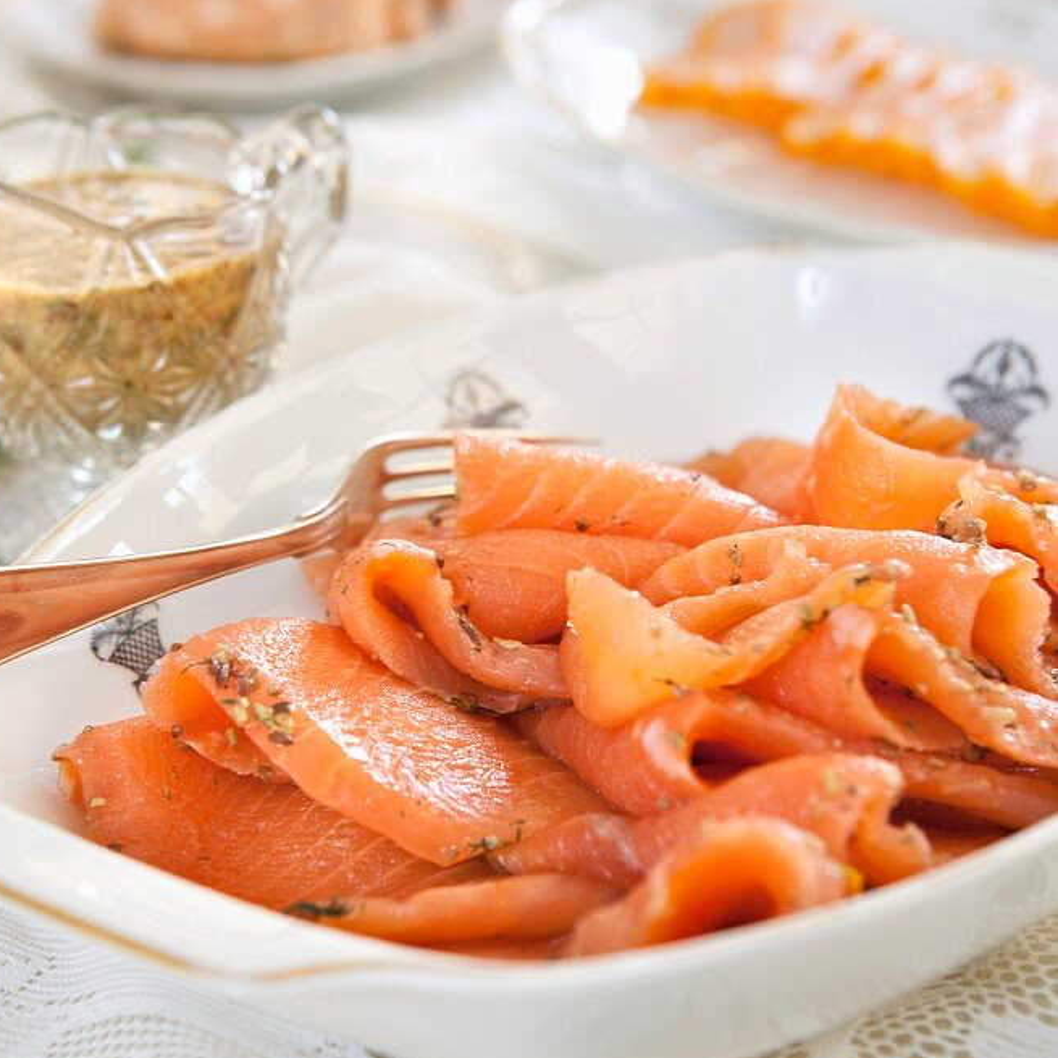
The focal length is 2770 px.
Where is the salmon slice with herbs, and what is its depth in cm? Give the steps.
Location: (367, 737)
Endpoints: (172, 651), (595, 811)
Apparent size = √((595 - 172)² + (811 - 651)²) = 452 px
Real size ≈ 8.6 cm
Distance from the camera = focal length · real size / apparent size = 2770 · 8.6 / 452 = 52.7 cm
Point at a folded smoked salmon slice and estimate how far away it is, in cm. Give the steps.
Location: (294, 848)
Endpoints: (60, 764), (561, 934)
Apparent size = √((561 - 60)² + (934 - 764)²) = 529 px
Real size ≈ 9.9 cm
Distance from the camera = focal length · real size / apparent size = 2770 · 9.9 / 529 = 51.8 cm
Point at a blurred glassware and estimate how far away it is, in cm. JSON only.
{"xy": [110, 268], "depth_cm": 66.2}
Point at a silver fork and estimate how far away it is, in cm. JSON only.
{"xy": [112, 587], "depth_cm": 56.2}
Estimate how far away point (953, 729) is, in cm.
51.9
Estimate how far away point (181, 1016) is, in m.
0.519
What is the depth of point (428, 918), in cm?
48.8
